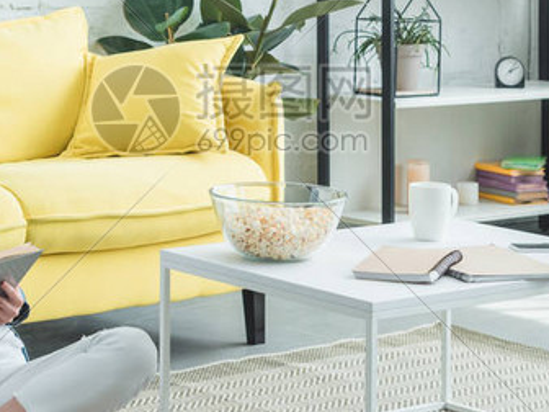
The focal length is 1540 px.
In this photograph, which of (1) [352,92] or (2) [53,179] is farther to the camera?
(1) [352,92]

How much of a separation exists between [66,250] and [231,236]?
0.70 metres

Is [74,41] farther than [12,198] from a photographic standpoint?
Yes

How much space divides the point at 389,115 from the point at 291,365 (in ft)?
3.89

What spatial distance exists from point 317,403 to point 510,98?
182 centimetres

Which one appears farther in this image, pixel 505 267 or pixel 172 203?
pixel 172 203

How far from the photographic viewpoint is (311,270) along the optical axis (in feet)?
8.26

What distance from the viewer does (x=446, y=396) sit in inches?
122

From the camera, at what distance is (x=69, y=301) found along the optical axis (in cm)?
323

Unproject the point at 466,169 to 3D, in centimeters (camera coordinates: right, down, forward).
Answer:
(63, -12, 510)

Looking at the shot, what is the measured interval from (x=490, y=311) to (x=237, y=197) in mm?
1531

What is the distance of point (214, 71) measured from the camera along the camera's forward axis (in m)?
3.66

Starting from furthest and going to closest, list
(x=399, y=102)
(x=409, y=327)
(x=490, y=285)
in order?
(x=399, y=102), (x=409, y=327), (x=490, y=285)

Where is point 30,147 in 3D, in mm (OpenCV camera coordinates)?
(-579, -137, 3628)

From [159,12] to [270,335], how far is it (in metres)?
1.06

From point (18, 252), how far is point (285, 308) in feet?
5.43

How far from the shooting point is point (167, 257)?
267cm

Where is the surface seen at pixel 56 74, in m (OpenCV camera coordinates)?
(-0.52, -0.32, 3.67)

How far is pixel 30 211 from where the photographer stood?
3129 mm

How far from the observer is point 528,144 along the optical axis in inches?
208

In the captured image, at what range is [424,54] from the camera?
4.49 metres

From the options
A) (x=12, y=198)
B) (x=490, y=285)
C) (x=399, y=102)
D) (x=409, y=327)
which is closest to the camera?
(x=490, y=285)

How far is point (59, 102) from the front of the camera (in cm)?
366
